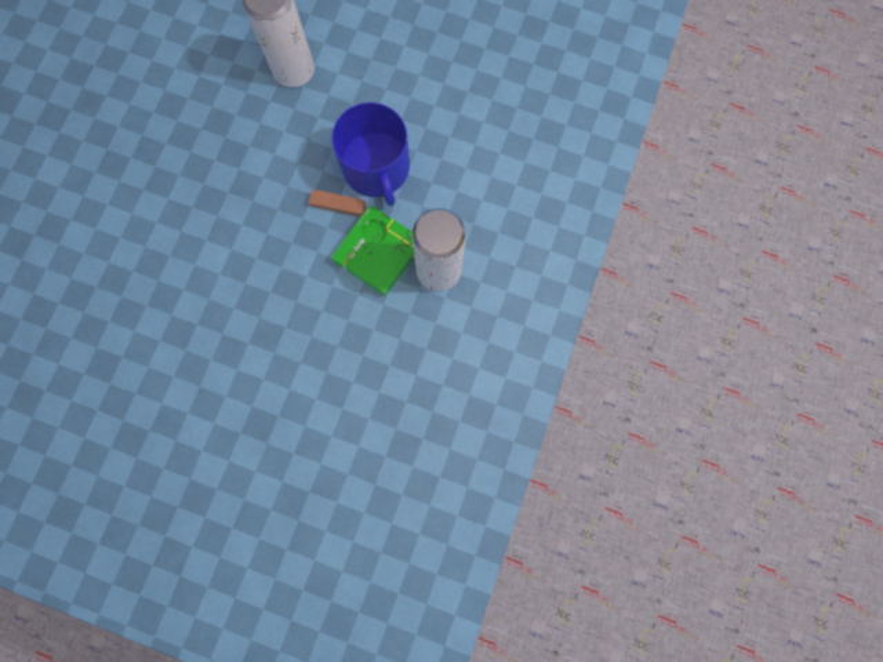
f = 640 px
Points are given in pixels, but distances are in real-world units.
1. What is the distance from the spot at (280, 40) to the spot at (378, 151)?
16.2 centimetres.
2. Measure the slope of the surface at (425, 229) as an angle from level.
1 degree.
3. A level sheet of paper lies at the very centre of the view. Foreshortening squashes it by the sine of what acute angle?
79 degrees.
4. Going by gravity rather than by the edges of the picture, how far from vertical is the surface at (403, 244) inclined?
90 degrees.
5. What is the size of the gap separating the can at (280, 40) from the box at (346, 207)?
14.2 centimetres.
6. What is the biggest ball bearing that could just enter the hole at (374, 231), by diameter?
3.1 centimetres.
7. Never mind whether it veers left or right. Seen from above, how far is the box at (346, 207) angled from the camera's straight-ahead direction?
79 degrees.
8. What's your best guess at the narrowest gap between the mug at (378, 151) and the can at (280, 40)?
9.9 centimetres.
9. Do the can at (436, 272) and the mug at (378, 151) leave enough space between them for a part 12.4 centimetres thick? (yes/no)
No.
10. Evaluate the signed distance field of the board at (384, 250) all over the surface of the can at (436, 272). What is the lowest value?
0.7 centimetres.
